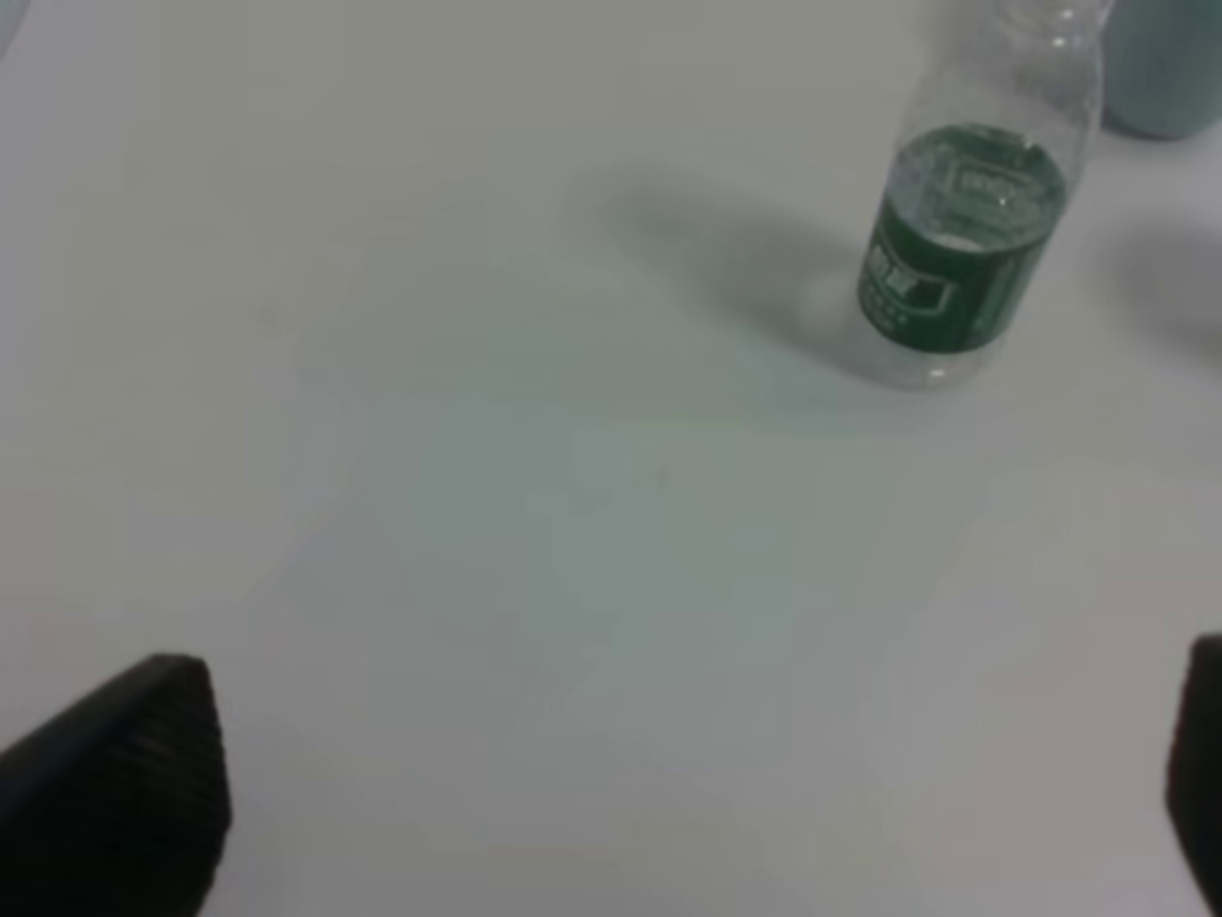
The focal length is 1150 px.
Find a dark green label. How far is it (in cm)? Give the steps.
Location: (974, 205)
Edges: (882, 210), (1033, 268)
Span in the image = √((1033 − 882)² + (268 − 210)²) = 162 px
Real span ≈ 5.0 cm
Depth = focal length × real span / span in the image = 1150 × 5.0 / 162 = 35.5 cm
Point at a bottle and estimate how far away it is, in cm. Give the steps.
Location: (999, 132)
Edges: (897, 160), (1065, 211)
Span in the image = √((1065 − 897)² + (211 − 160)²) = 176 px
Real span ≈ 5.1 cm
Depth = focal length × real span / span in the image = 1150 × 5.1 / 176 = 33.3 cm
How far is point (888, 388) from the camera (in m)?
0.422
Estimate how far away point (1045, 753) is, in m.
0.342
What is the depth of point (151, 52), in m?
0.529
